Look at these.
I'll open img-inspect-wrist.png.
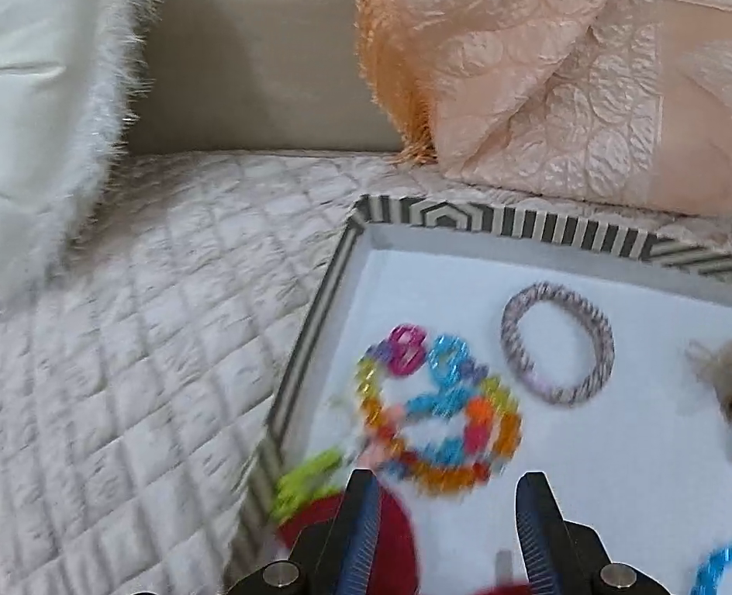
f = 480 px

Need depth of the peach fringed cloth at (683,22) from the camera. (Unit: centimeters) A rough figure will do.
19 cm
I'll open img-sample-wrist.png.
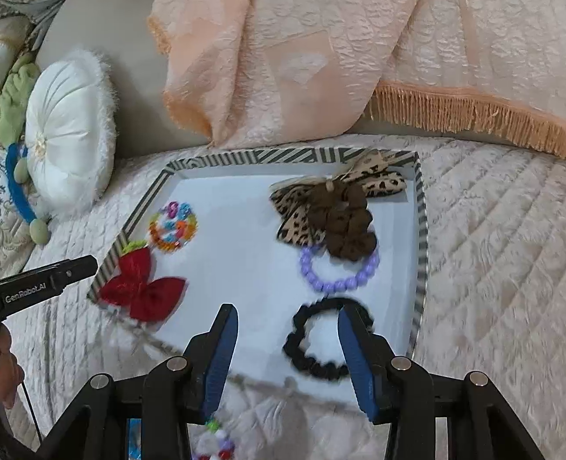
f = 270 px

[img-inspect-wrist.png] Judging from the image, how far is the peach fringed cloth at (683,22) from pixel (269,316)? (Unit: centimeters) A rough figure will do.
28 cm
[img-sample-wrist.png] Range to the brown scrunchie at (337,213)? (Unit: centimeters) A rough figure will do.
22 cm
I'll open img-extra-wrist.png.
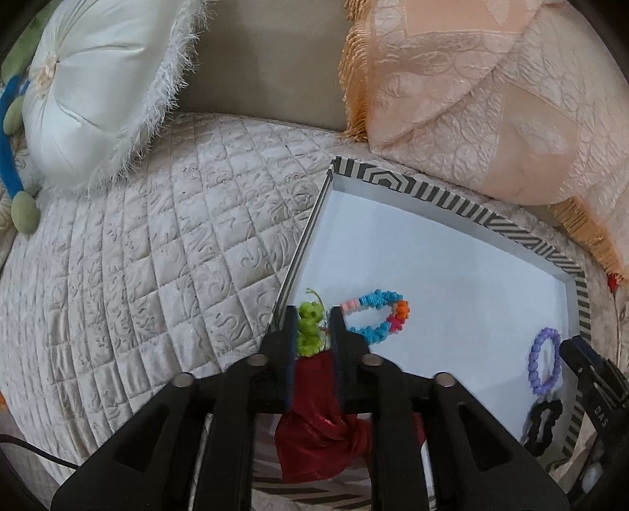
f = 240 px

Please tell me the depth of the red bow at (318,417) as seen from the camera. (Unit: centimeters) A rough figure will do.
11 cm
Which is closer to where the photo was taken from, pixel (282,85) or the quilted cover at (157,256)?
the quilted cover at (157,256)
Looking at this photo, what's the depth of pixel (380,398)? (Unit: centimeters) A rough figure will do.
6 cm
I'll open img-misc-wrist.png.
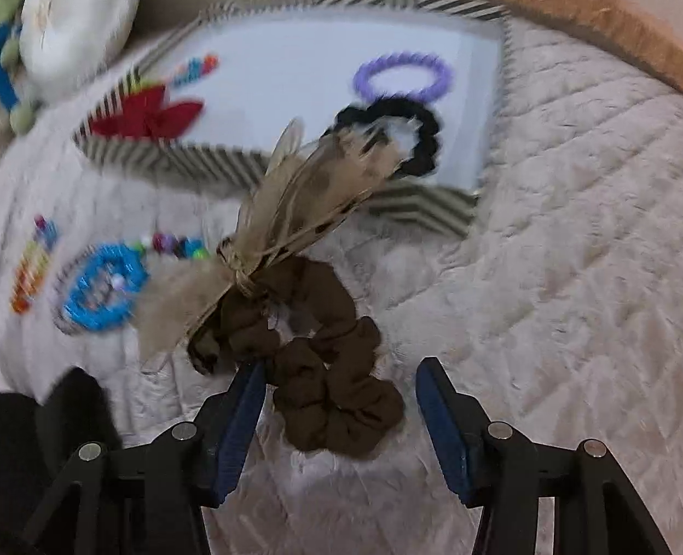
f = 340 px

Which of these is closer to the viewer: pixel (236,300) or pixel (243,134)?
pixel (236,300)
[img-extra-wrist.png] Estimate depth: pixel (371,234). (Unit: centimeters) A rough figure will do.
18 cm
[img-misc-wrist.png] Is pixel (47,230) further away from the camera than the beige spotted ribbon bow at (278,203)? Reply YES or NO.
YES
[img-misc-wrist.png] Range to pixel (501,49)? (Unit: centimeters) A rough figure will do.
20 cm
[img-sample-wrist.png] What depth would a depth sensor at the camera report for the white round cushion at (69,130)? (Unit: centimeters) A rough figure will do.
36 cm
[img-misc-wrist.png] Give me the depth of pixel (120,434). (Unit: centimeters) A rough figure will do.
13 cm
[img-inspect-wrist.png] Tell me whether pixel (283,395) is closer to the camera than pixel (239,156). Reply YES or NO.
YES
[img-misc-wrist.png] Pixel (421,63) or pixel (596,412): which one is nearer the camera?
pixel (596,412)
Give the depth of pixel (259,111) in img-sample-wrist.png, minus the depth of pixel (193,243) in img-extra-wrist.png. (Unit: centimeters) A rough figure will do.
17 cm
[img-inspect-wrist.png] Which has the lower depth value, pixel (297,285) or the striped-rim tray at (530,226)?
the striped-rim tray at (530,226)
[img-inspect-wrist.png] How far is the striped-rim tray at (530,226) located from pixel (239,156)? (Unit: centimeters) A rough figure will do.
26 cm
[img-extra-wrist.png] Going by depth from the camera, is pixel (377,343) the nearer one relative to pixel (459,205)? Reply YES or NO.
YES
